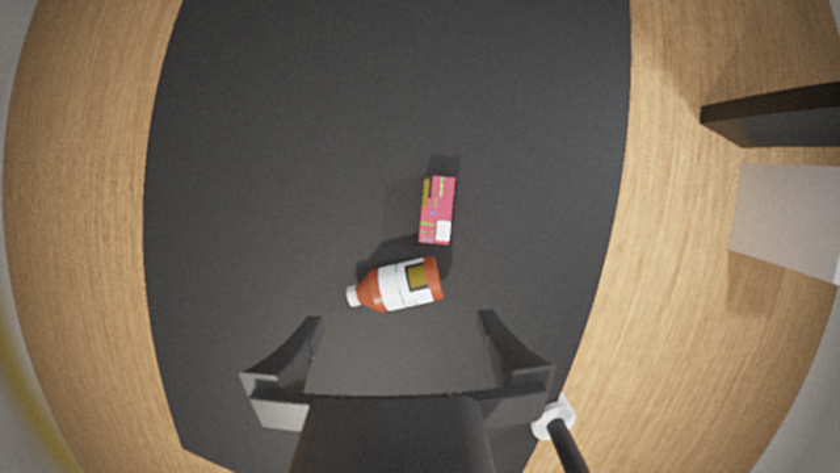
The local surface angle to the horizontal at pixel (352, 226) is 0 degrees.
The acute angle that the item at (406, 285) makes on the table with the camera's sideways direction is 14 degrees.
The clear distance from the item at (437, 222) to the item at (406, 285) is 1.9 centimeters.
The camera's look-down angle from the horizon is 80 degrees.
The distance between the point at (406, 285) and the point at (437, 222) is 9.8 centimeters.
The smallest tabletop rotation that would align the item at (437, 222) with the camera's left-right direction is 85 degrees.
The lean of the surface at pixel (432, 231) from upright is 90 degrees.
